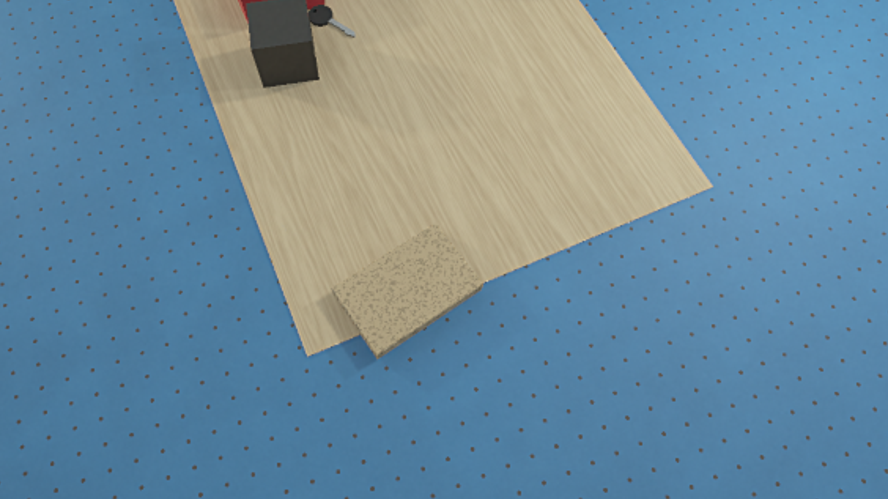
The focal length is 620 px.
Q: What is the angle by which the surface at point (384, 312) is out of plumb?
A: 90°
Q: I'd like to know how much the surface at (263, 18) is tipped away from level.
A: 0°
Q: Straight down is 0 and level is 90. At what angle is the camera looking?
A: 23°
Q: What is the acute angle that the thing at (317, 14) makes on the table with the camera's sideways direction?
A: 27°
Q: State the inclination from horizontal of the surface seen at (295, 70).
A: 90°
